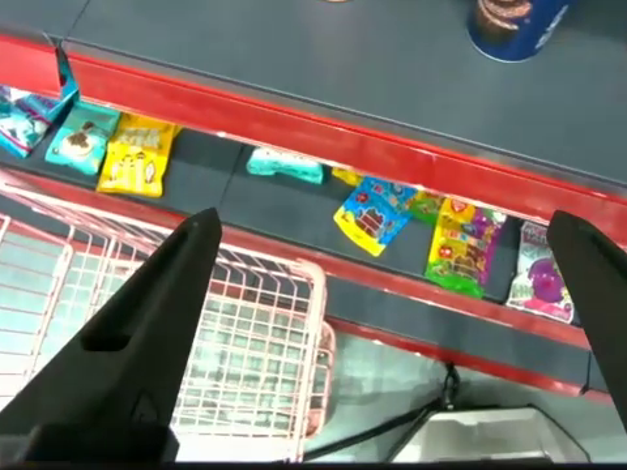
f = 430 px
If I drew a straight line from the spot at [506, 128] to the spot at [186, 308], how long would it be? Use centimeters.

Looks like 29.5 cm.

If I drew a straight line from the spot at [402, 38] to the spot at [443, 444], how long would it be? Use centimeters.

Looks like 84.2 cm.

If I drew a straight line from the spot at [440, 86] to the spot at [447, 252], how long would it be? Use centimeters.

Looks like 39.6 cm.

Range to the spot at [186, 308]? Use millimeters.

Roughly 105 mm.

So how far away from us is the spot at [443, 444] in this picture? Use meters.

0.891 m from the camera.

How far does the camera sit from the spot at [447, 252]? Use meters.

About 0.682 m.

